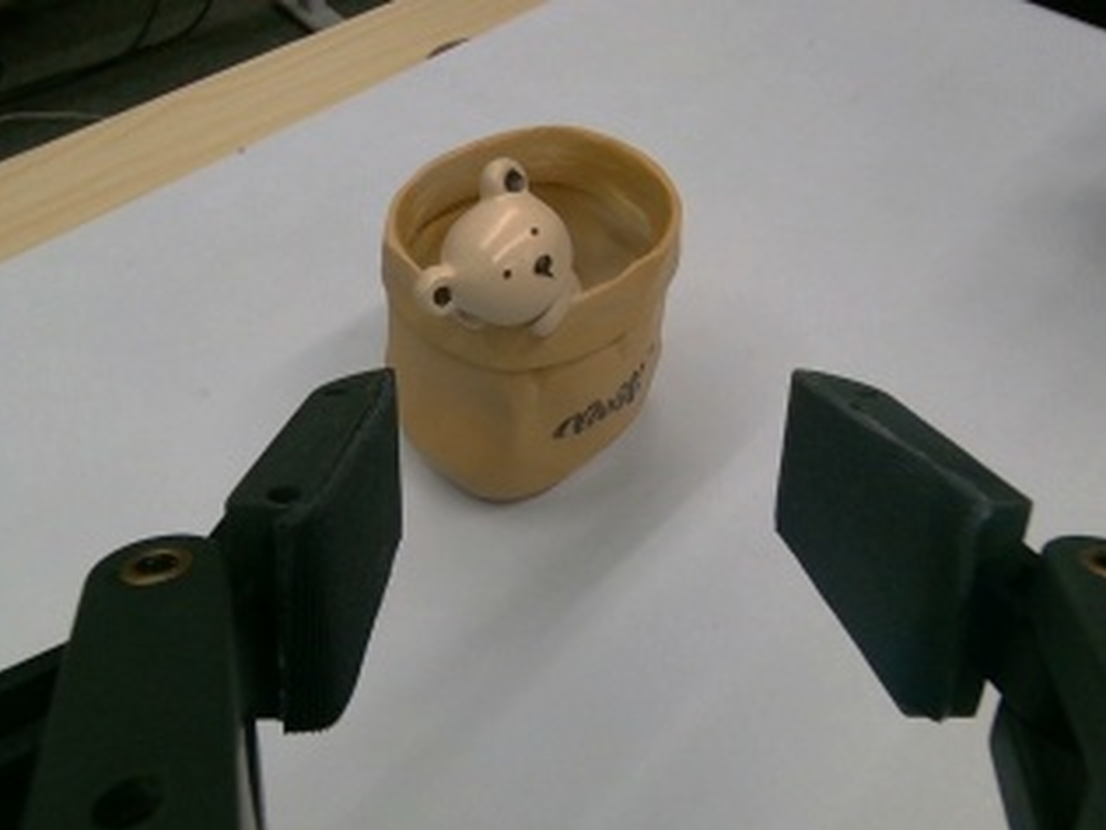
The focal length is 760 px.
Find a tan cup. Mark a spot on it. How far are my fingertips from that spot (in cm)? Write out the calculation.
Where the fingertips would meet: pixel (609, 434), depth ≈ 11.2 cm
Tan cup: pixel (519, 400), depth ≈ 19.2 cm
Forward = object depth - fingertip depth = 19.2 - 11.2 = 8.0 cm
Right of the fingertips ≈ -1.5 cm
Down from the fingertips ≈ -0.7 cm
Total distance = sqrt(forward^2 + right^2 + down^2) = sqrt(8.0^2 + (-1.5)^2 + (-0.7)^2) = 8.2 cm
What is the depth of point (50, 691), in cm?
6.7
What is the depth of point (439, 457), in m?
0.220
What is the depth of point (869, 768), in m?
0.189
